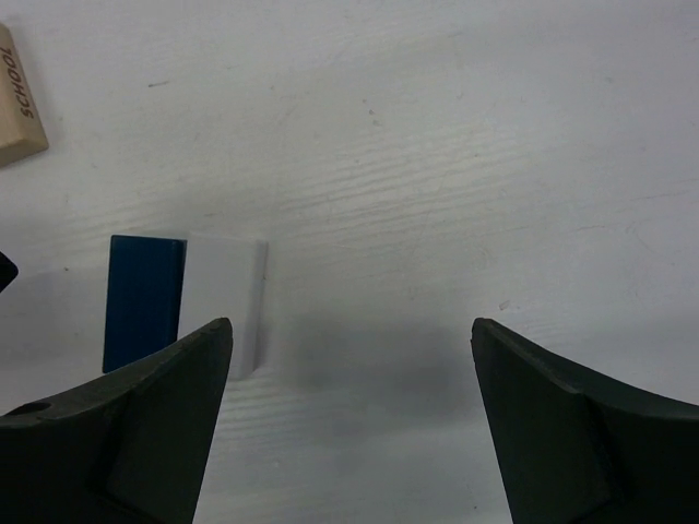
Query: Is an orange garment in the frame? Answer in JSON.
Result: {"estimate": false}
